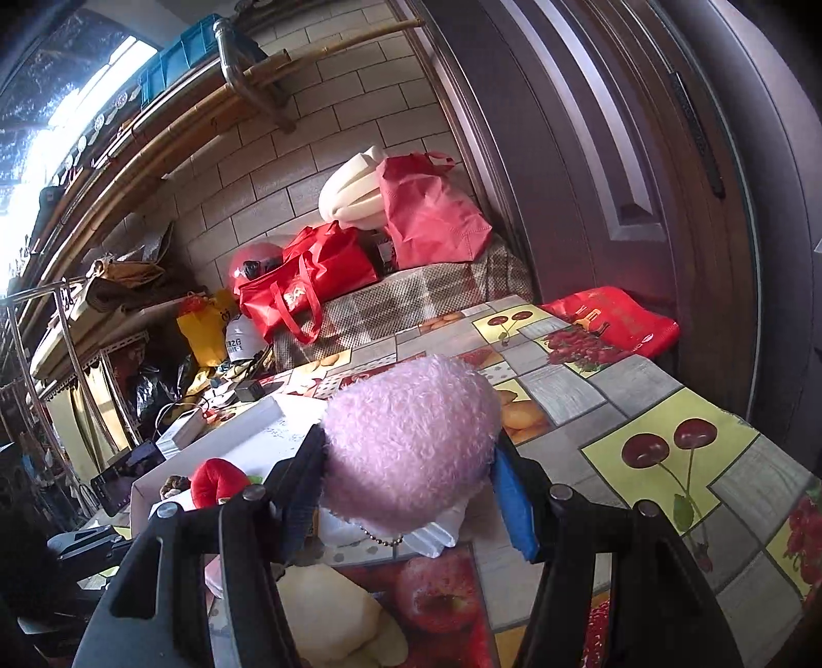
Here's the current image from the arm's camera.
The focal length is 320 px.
[request] Suppose someone rolled the red plush directly at the pink plush ball. Would it head toward the right or left of the photo?
[reply] right
[request] Is the claim 'the pink plush ball is nearer the camera than the red plush' true?
[reply] yes
[request] With the camera turning rightward, would whatever is at the centre of the current view leave the shot earlier or later than the red plush?
[reply] later
[request] Suppose the pink plush ball gets the label 'larger item' and the red bag at pixel (435,223) gets 'smaller item'. Is that labeling mistaken?
[reply] yes
